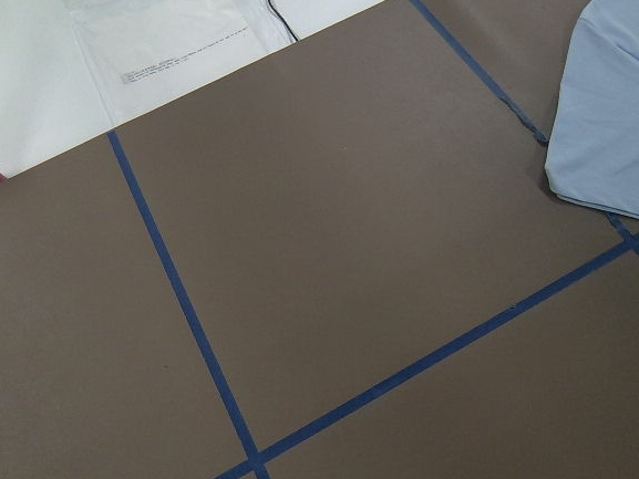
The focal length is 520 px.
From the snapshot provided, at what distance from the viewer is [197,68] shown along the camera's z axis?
0.76m

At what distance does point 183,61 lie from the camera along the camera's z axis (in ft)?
2.54

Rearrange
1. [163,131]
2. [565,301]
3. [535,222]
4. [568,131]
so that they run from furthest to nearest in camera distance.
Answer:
[163,131], [568,131], [535,222], [565,301]

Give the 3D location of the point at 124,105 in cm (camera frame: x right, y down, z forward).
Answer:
(-28.2, -19.4, 74.9)

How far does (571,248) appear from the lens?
491mm

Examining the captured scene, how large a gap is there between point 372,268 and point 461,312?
0.09 metres

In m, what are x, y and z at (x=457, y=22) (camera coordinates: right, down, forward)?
(0.166, -0.260, 0.618)

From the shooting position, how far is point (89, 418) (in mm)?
467

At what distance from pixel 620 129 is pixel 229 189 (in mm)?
416

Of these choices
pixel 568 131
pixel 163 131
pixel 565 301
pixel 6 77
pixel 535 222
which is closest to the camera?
pixel 565 301

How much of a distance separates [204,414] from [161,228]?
19.7 centimetres

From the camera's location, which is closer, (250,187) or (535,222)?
(535,222)

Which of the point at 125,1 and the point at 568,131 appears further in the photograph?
the point at 125,1

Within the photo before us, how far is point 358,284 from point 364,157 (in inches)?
5.69

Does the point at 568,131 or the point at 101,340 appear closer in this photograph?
the point at 101,340

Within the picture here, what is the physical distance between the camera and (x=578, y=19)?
602 mm

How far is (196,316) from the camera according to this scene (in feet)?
1.63

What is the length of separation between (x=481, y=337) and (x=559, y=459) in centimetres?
11.4

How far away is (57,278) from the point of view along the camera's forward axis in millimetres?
528

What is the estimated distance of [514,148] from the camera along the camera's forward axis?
0.54m

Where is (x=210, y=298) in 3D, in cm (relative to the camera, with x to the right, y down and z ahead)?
(-10.6, 5.8, 50.5)

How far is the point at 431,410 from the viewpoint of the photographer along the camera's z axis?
444 mm

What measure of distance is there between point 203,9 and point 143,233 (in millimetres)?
448
